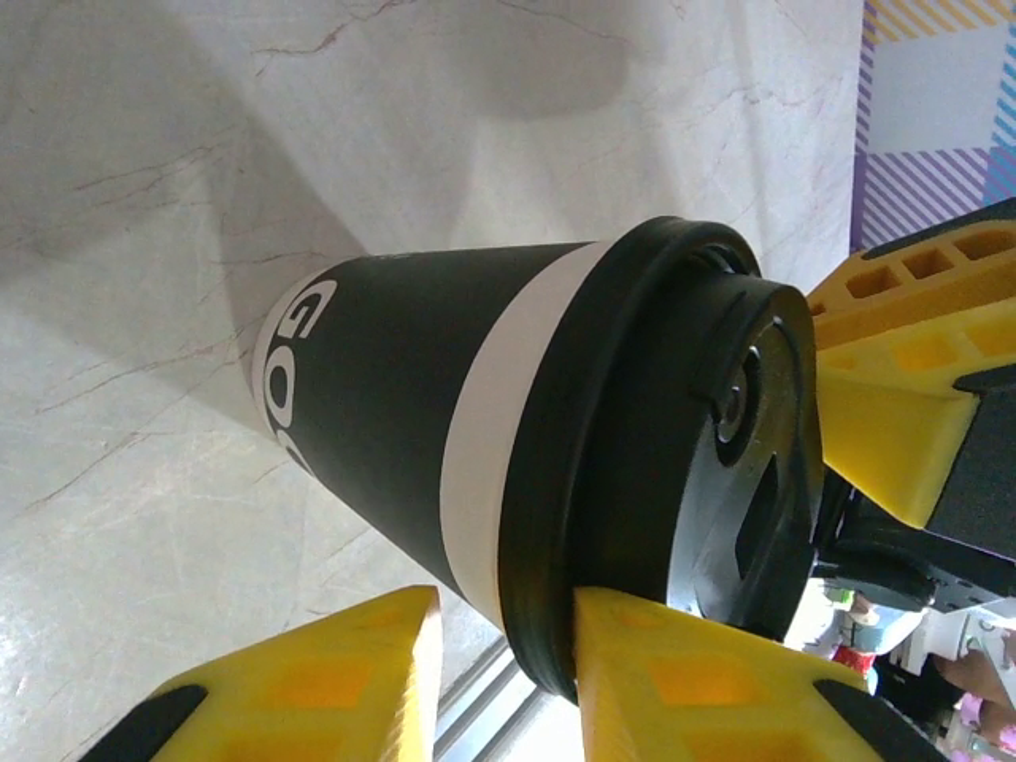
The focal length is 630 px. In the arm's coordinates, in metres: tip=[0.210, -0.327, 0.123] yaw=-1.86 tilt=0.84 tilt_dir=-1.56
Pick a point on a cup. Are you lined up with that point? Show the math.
Cup: at (429, 413)
Spot straight below the gripper: (504, 619)
Error right in the image ≈ 0.005 m, ignoring height (the point only appears left of the landing spot because of the viewpoint)
Error up in the image ≈ 0.026 m
Image right, in the arm's axes = (cos(yaw), sin(yaw)) = (cos(-1.86), sin(-1.86)) = (-0.285, -0.958)
Image up, in the arm's axes = (-sin(yaw), cos(yaw)) = (0.958, -0.285)
Move = error right × image right + error up × image up = 0.005 × (-0.285, -0.958) + 0.026 × (0.958, -0.285) = (0.023, -0.012) m
Goal = tip + move = (0.210, -0.327) + (0.023, -0.012) = (0.233, -0.339) m
Distance to move = √(0.023² + (-0.012)²) = 0.026 m
Lined up (within 0.02 m)? 0.026 ≥ 0.02, so no
